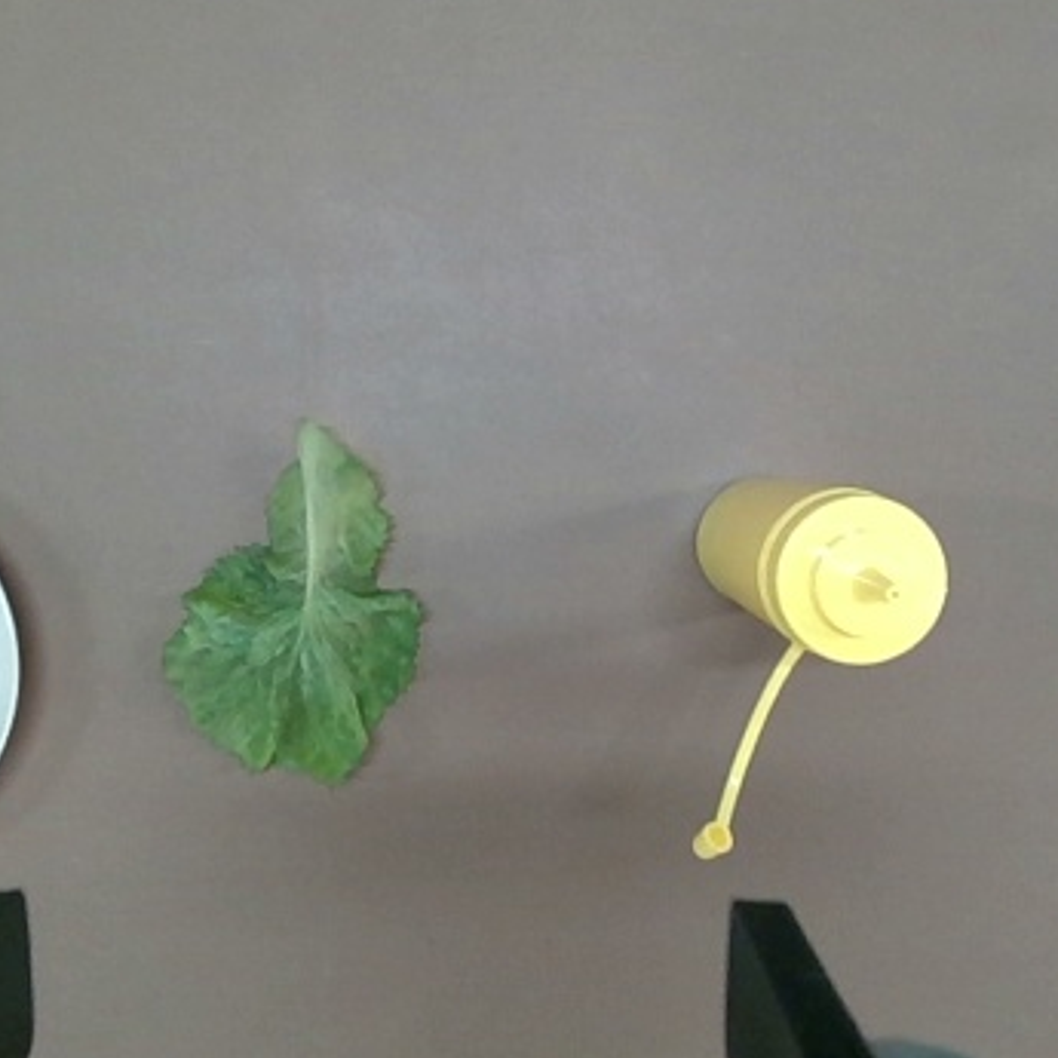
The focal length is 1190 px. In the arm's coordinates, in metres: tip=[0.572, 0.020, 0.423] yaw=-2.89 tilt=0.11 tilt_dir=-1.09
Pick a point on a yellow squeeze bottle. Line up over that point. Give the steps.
Yellow squeeze bottle: at (838, 568)
Spot straight below the gripper: (459, 608)
Gap right in the image: about 0.138 m
Gap up in the image: about 0.030 m
Image right, in the arm's axes = (cos(yaw), sin(yaw)) = (cos(-2.89), sin(-2.89)) = (-0.969, -0.249)
Image up, in the arm's axes = (-sin(yaw), cos(yaw)) = (0.249, -0.969)
Move = gap right * image right + gap up * image up = 0.138 * (-0.969, -0.249) + 0.030 * (0.249, -0.969) = (-0.126, -0.063) m
New position = tip + move = (0.572, 0.020) + (-0.126, -0.063) = (0.446, -0.043) m
Distance to move = sqrt((-0.126)^2 + (-0.063)^2) = 0.141 m
Already lined up (within 0.02 m)? 0.141 >= 0.02, so no
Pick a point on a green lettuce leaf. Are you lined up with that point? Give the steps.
Green lettuce leaf: at (292, 654)
Spot straight below the gripper: (459, 608)
Gap right in the image: about -0.082 m
Gap up in the image: about -0.021 m
Image right, in the arm's axes = (cos(yaw), sin(yaw)) = (cos(-2.89), sin(-2.89)) = (-0.969, -0.249)
Image up, in the arm's axes = (-sin(yaw), cos(yaw)) = (0.249, -0.969)
Move = gap right * image right + gap up * image up = -0.082 * (-0.969, -0.249) + (-0.021) * (0.249, -0.969) = (0.074, 0.041) m
New position = tip + move = (0.572, 0.020) + (0.074, 0.041) = (0.646, 0.061) m
Distance to move = sqrt(0.074^2 + 0.041^2) = 0.085 m
Lined up (within 0.02 m)? 0.085 >= 0.02, so no
